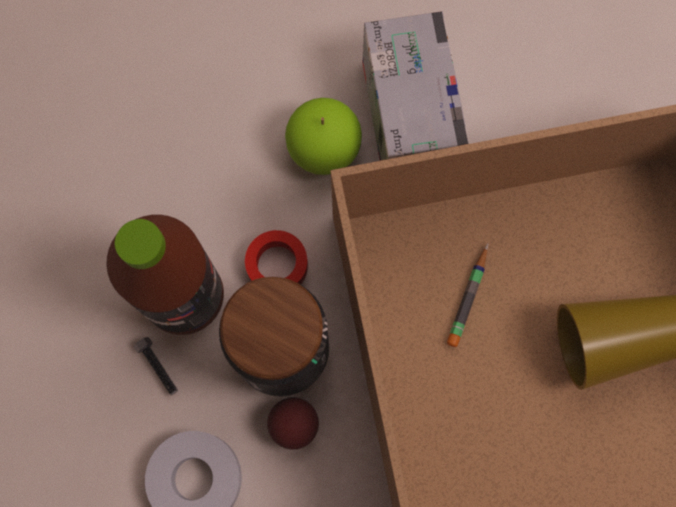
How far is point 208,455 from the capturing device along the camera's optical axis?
72.8 centimetres

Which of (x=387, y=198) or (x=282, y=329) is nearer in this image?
(x=282, y=329)

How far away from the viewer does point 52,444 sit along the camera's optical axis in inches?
29.52

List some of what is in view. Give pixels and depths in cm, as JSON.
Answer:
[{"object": "bolt", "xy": [155, 363], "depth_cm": 75.5}]

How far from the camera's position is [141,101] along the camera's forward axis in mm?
817

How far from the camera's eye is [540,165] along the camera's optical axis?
2.455 feet

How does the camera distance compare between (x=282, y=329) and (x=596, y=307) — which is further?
(x=596, y=307)

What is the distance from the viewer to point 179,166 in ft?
2.635

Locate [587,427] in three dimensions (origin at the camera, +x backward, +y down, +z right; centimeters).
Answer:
(-74.8, 13.7, 19.6)

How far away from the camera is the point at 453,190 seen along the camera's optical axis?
0.767 m

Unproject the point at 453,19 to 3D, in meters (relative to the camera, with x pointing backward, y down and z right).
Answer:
(-0.834, -0.205, 0.101)

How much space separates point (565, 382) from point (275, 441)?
0.233m

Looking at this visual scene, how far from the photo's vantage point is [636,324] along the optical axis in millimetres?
705

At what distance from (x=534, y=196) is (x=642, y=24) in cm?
18.8

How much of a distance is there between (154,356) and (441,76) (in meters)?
0.316

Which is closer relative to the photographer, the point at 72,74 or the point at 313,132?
the point at 313,132

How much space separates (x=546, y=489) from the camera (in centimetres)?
73.7

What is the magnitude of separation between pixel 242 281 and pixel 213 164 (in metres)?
0.104
